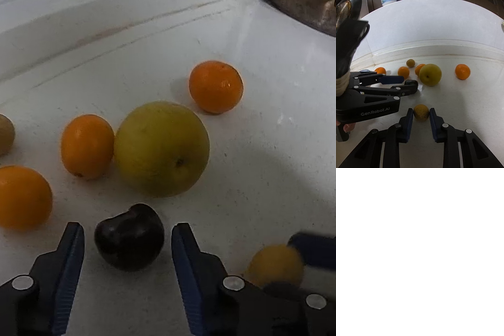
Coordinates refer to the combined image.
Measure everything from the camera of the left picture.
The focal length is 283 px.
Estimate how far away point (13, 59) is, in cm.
20.9
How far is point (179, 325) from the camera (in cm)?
10.7
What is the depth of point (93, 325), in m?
0.106
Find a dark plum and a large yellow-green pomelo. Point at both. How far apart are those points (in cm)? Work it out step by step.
Dark plum: at (129, 237), depth ≈ 10.8 cm
Large yellow-green pomelo: at (161, 155), depth ≈ 12.2 cm
Gap in the image plane ≈ 3.5 cm
Depth gap = 12.2 - 10.8 = 1.4 cm
Distance = √(gap in the image plane² + depth gap²) = √(3.5² + 1.4²) = 3.8 cm
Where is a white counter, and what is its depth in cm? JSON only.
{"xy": [292, 131], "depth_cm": 19.5}
